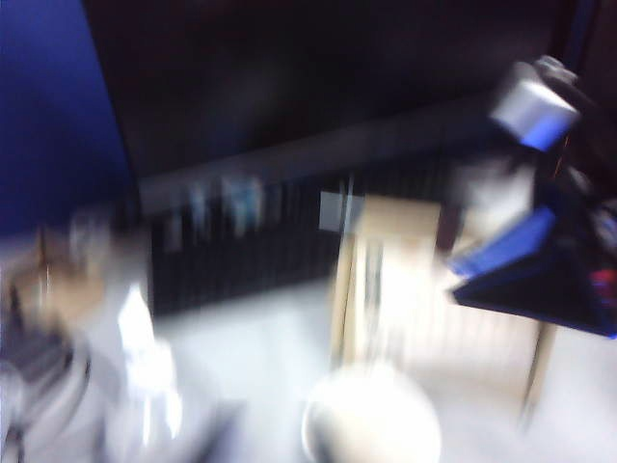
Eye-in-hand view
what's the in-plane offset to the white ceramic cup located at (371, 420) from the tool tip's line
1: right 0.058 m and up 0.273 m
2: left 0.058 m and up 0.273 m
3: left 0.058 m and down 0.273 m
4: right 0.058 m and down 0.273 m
4
